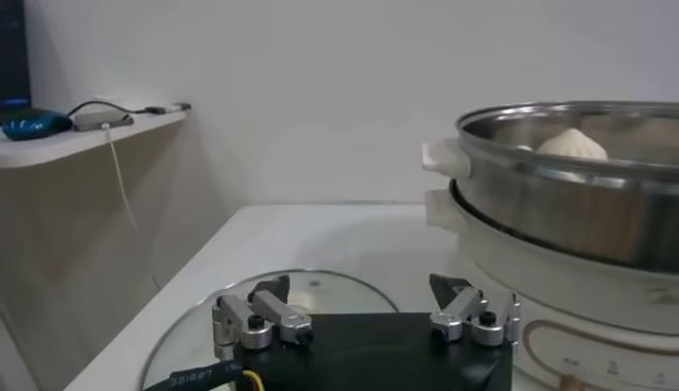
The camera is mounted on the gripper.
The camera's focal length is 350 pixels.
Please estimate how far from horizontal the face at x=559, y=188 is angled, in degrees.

88 deg

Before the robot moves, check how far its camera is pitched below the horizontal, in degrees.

23 deg

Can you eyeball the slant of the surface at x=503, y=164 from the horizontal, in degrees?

85 deg

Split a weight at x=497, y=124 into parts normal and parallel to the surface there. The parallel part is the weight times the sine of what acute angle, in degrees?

67 deg

